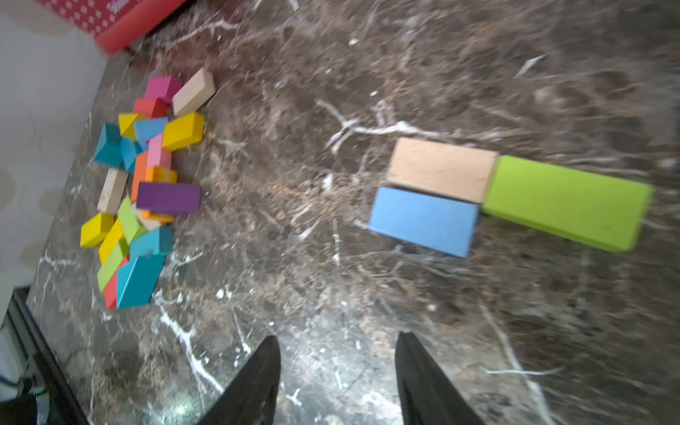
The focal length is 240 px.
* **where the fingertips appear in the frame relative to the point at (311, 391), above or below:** above
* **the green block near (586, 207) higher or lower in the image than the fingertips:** higher
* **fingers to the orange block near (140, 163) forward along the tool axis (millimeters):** 247
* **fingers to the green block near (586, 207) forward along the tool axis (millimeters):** 41
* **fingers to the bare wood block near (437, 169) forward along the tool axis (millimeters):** 82
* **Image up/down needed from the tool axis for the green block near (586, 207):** up
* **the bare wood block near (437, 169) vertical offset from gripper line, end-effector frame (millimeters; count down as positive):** -43
